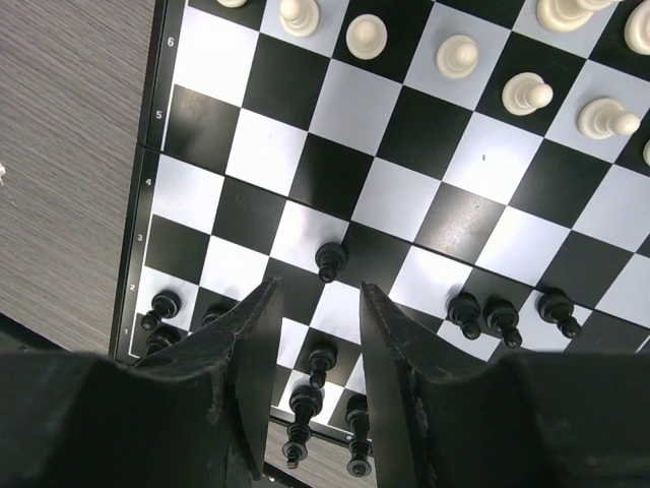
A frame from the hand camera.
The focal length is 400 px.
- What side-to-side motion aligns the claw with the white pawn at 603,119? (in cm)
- 10.7 centimeters right.
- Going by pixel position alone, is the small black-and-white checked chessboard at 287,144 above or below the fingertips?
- Above.
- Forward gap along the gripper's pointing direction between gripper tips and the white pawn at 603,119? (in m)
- 0.050 meters.
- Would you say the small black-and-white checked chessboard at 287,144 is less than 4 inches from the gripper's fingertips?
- Yep.
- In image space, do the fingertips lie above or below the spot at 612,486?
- Above.
